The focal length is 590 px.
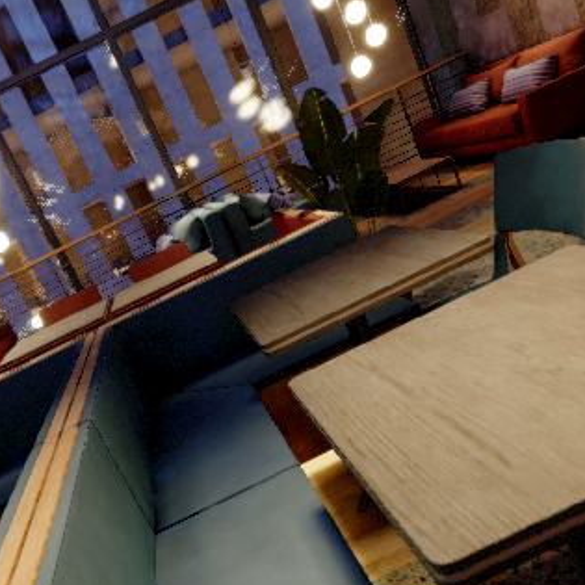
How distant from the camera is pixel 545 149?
77.5 inches

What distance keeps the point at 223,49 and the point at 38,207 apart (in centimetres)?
2504

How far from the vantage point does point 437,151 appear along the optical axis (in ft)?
25.4

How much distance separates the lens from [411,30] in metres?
9.21

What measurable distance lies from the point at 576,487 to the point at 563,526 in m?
0.04

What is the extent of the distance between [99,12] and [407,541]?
8.86m

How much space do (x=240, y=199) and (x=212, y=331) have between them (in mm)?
3107

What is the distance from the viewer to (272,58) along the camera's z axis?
8.75 metres

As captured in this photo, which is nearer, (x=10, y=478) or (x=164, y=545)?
(x=164, y=545)

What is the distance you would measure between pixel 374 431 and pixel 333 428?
0.26 ft

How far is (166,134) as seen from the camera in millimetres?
31372

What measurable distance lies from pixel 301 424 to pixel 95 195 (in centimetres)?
2395

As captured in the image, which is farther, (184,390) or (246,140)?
(246,140)

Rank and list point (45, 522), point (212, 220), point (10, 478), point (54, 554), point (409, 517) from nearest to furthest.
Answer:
point (409, 517)
point (54, 554)
point (45, 522)
point (10, 478)
point (212, 220)

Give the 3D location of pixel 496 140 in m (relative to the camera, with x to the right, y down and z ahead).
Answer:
(1.99, -1.49, 6.53)

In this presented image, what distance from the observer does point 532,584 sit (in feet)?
4.92

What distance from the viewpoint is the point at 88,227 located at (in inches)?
963

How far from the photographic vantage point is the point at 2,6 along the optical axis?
22678 mm

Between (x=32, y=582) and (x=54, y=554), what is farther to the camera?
(x=54, y=554)

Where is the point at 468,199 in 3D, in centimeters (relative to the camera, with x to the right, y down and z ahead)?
(150, -79, 565)

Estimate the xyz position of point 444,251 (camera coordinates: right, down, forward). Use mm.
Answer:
(378, -97, 1628)

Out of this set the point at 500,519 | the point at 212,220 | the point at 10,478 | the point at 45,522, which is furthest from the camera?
the point at 212,220

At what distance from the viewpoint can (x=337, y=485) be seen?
218 centimetres
